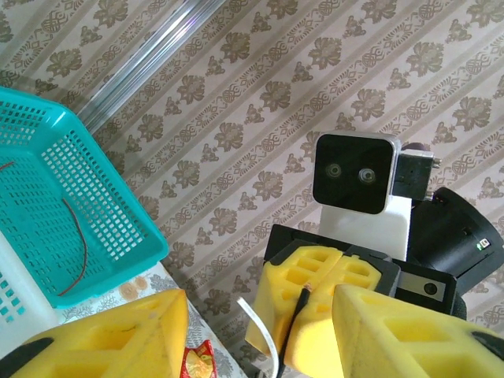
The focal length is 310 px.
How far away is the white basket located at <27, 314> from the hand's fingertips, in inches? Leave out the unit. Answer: 12.2
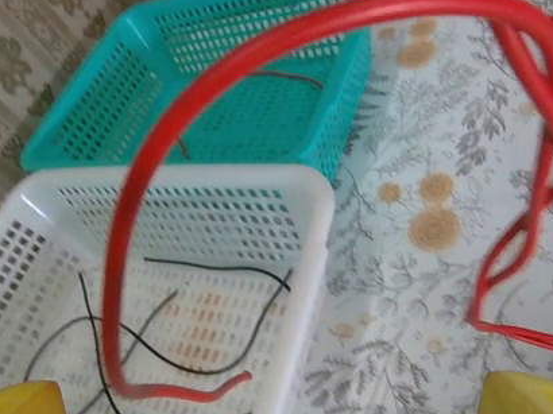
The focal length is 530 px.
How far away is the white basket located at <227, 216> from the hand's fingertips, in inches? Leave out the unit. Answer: 13.1
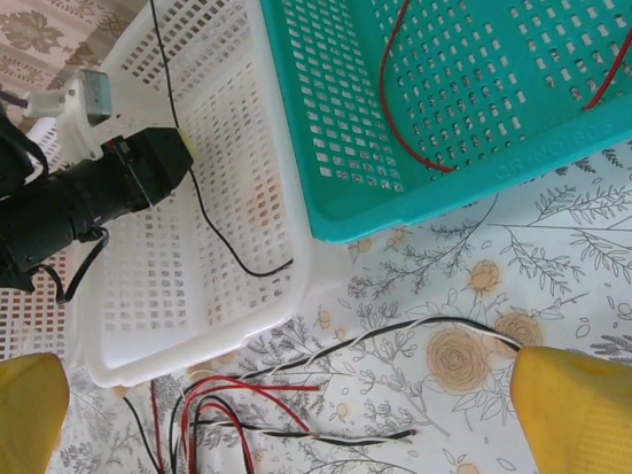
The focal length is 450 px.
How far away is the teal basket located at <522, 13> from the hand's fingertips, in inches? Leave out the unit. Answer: 12.2
